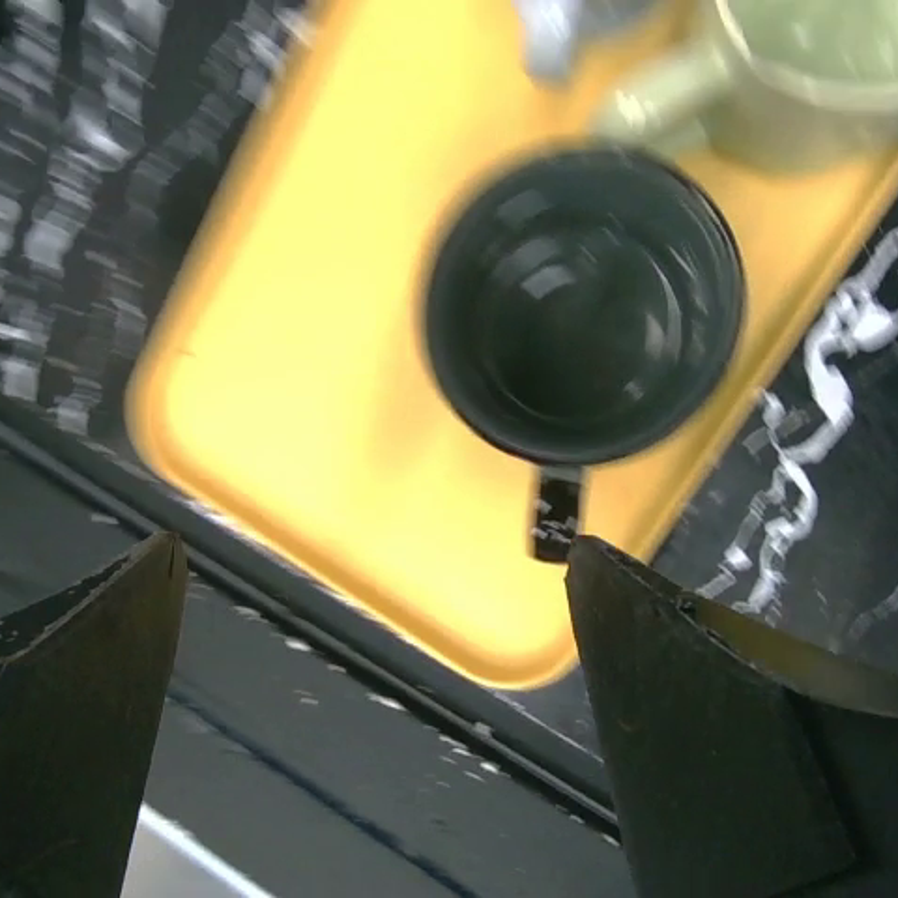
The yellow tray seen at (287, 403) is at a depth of thirty-two centimetres.
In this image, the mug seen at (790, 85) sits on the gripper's right.
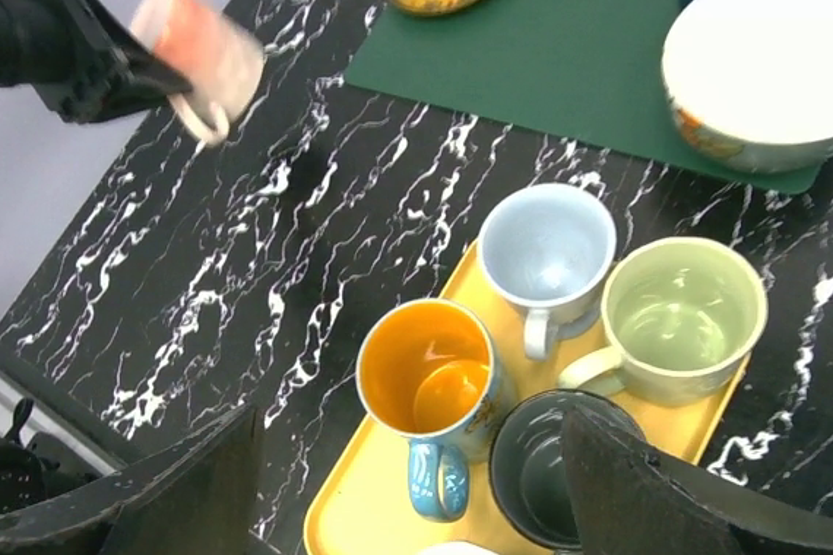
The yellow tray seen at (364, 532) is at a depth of forty-three centimetres.
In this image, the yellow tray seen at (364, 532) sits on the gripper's left.
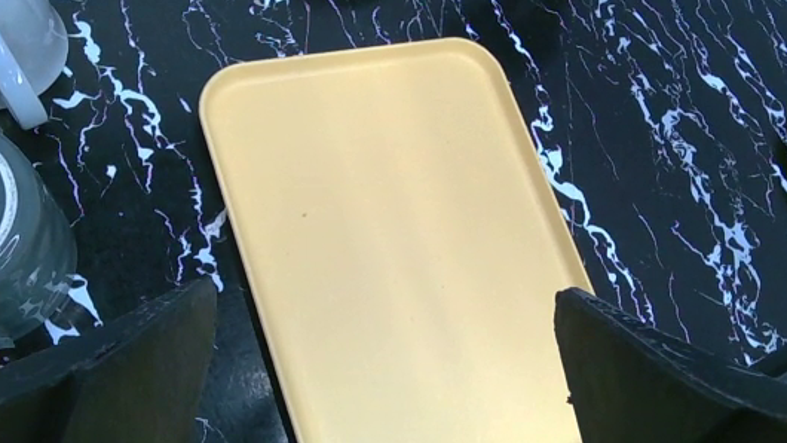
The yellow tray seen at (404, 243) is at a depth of thirty-seven centimetres.
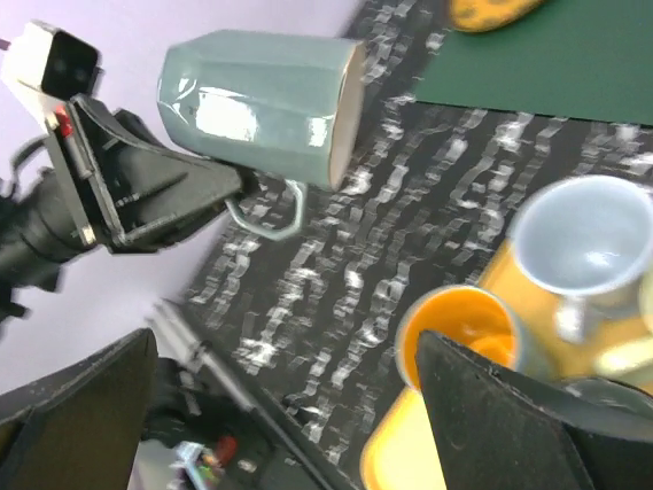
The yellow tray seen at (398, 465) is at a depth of forty-one centimetres.
